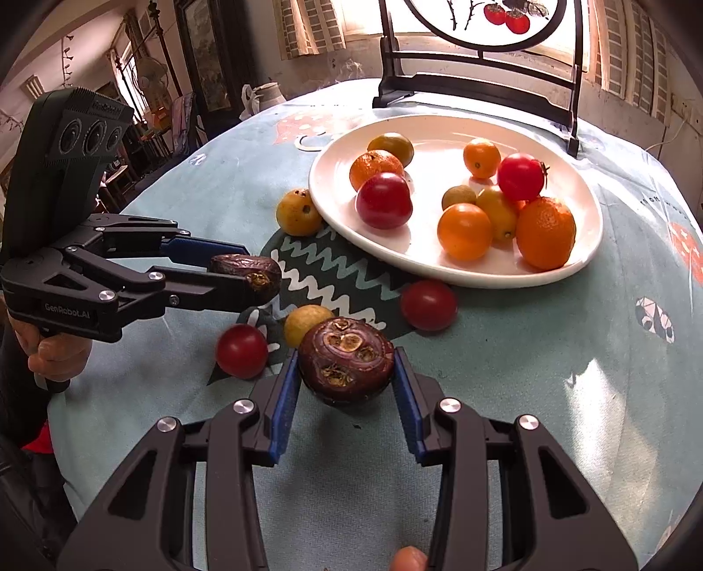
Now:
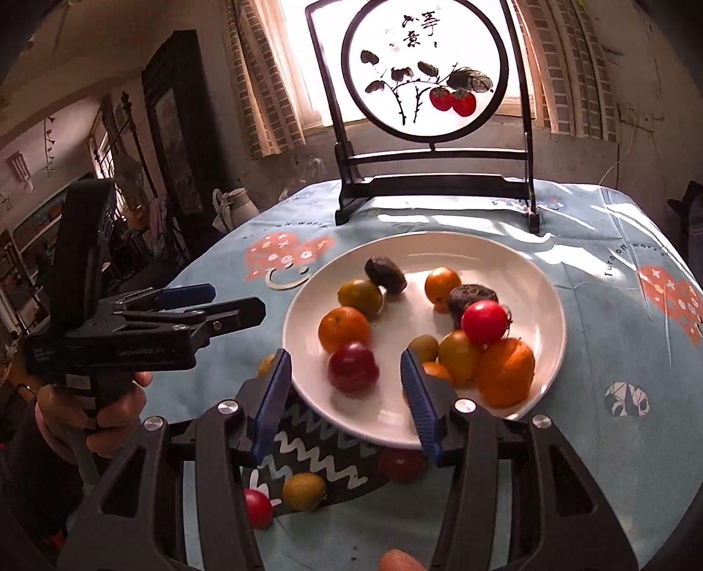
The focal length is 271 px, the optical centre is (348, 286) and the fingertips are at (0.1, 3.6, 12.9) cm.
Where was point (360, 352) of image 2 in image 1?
[396, 182]
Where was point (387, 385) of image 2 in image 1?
[418, 229]
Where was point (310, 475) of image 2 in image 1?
[321, 307]
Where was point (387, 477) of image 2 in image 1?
[410, 325]
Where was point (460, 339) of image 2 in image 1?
[498, 193]
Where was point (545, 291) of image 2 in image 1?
[582, 190]
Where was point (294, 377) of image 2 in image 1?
[318, 203]
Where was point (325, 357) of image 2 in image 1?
[355, 195]
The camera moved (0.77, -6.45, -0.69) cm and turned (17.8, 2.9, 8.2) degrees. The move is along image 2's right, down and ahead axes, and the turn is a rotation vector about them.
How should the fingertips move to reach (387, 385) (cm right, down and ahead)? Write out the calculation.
In image 1: (418, 229)
Lens distortion: too large to triangulate
Depth by eye ≈ 20.1 cm
Right of the camera ≈ 3.1 cm
Down from the camera ≈ 7.7 cm
From the fingertips = (right, down, depth) − fingertips = (3.1, 7.7, 20.1) − (0.1, 3.6, 12.9) = (3.0, 4.1, 7.2) cm
Would the fingertips close on that exact spot? no
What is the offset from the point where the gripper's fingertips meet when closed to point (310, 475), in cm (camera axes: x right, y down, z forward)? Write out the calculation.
In image 1: (321, 307)
Lens distortion: too large to triangulate
Depth by eye ≈ 14.3 cm
Right of the camera ≈ -2.4 cm
Down from the camera ≈ 12.2 cm
From the fingertips = (right, down, depth) − fingertips = (-2.4, 12.2, 14.3) − (0.1, 3.6, 12.9) = (-2.5, 8.6, 1.4) cm
Would the fingertips close on that exact spot? no
